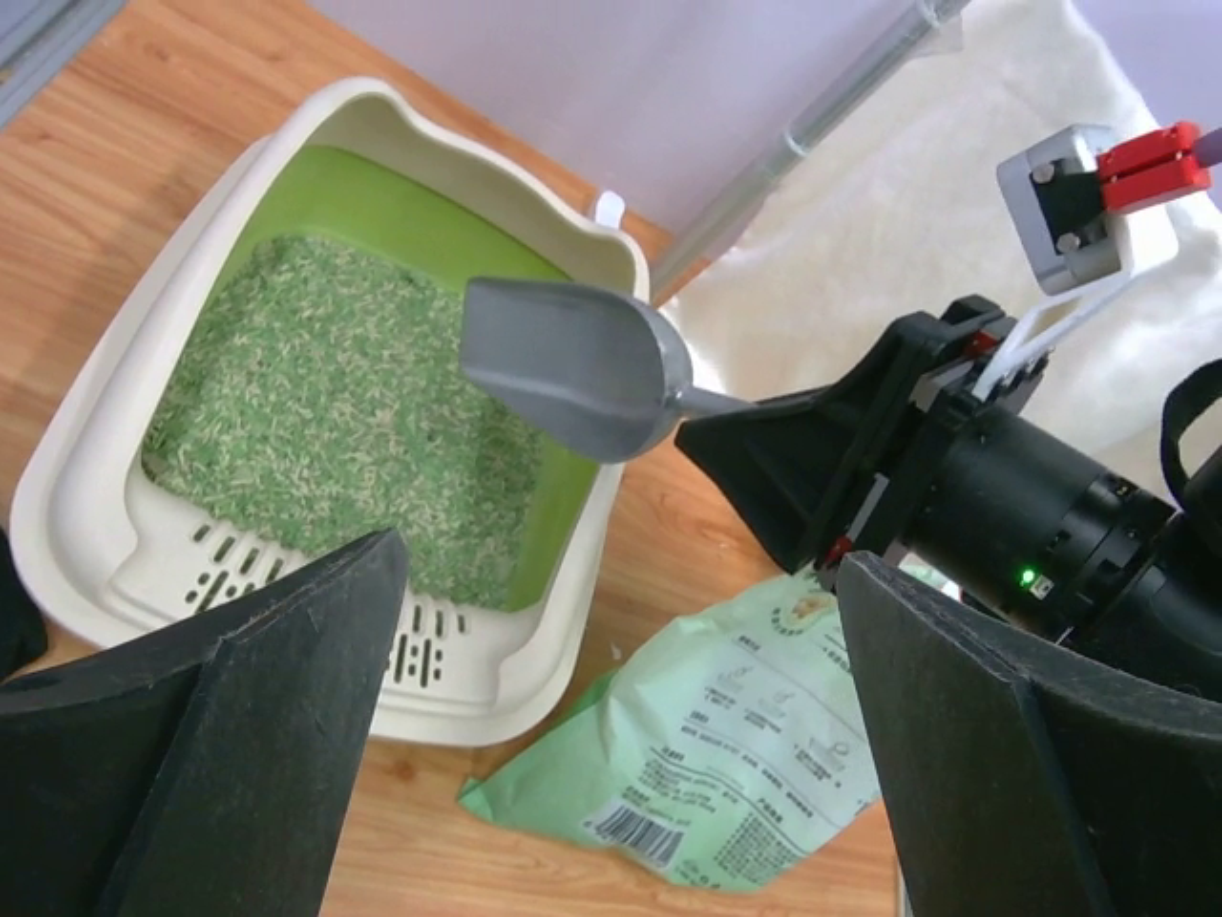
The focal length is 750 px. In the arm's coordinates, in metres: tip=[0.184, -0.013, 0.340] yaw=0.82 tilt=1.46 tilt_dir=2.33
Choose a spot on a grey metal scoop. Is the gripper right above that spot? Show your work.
Grey metal scoop: at (583, 362)
Going straight down, the gripper lands at: (272, 783)
Gap right in the picture: about 0.058 m
Gap up in the picture: about 0.170 m
Picture right, in the arm's axes = (cos(yaw), sin(yaw)) = (cos(0.82), sin(0.82)) = (0.682, 0.731)
Picture up, in the arm's axes = (-sin(yaw), cos(yaw)) = (-0.731, 0.682)
Move = gap right * picture right + gap up * picture up = 0.058 * (0.682, 0.731) + 0.170 * (-0.731, 0.682) = (-0.085, 0.158) m
New position = tip + move = (0.184, -0.013) + (-0.085, 0.158) = (0.099, 0.145) m
Distance to move = sqrt((-0.085)^2 + 0.158^2) = 0.179 m
Lined up (within 0.02 m)? 0.179 >= 0.02, so no
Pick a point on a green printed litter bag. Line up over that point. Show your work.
Green printed litter bag: at (711, 759)
Going straight down, the gripper lands at: (272, 783)
Gap right in the picture: about 0.227 m
Gap up in the picture: about 0.030 m
Picture right, in the arm's axes = (cos(yaw), sin(yaw)) = (cos(0.82), sin(0.82)) = (0.682, 0.731)
Picture up, in the arm's axes = (-sin(yaw), cos(yaw)) = (-0.731, 0.682)
Move = gap right * picture right + gap up * picture up = 0.227 * (0.682, 0.731) + 0.030 * (-0.731, 0.682) = (0.133, 0.186) m
New position = tip + move = (0.184, -0.013) + (0.133, 0.186) = (0.317, 0.173) m
Distance to move = sqrt(0.133^2 + 0.186^2) = 0.229 m
Lined up before moving (within 0.02 m)? 0.229 >= 0.02, so no
